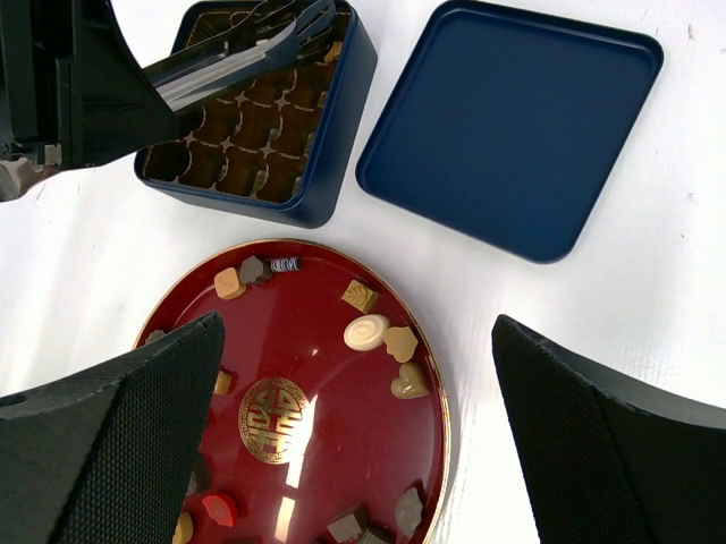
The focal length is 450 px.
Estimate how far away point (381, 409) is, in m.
0.34
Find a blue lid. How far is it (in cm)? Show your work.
Position in the image: (505, 124)
Edge pixels: (408, 65), (613, 165)
Span in the image = sqrt((613 - 408)^2 + (165 - 65)^2) = 228 px
Physical span ≈ 19.0 cm
Depth = focal length * physical span / span in the image = 450 * 19.0 / 228 = 37.5 cm
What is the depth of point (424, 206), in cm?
36.5
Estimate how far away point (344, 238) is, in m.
0.39
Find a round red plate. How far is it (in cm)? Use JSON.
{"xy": [366, 444], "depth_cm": 34.1}
